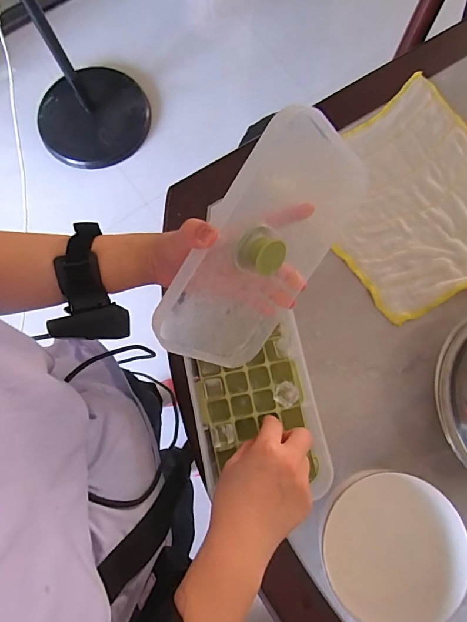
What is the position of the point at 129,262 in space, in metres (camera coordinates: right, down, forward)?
(-0.094, -0.044, 0.338)

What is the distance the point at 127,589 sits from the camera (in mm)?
310

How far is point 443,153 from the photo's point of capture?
1.554ft

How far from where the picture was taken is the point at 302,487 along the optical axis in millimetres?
301

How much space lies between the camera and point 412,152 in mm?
475

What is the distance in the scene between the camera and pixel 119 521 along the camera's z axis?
31.2 cm

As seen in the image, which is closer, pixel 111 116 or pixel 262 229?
pixel 262 229

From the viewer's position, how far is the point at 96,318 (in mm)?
353

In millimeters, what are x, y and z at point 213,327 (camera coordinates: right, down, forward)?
(-19, 15, 345)

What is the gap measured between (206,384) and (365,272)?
22.8 cm

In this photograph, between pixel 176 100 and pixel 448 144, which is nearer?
pixel 448 144

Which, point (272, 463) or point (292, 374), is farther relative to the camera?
point (292, 374)

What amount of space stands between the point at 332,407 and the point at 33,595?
31.1 cm

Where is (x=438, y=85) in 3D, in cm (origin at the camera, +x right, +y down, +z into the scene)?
(27.1, -29.9, 49.5)

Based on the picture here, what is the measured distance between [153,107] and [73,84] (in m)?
0.29

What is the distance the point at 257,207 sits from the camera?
30.4 centimetres

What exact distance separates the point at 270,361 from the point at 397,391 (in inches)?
5.80

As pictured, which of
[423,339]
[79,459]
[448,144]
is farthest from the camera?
[448,144]

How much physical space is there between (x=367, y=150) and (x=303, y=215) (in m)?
0.21

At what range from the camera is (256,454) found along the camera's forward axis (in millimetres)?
303

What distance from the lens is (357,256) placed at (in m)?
0.45

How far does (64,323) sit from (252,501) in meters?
0.23

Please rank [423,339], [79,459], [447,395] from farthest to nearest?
[423,339]
[447,395]
[79,459]
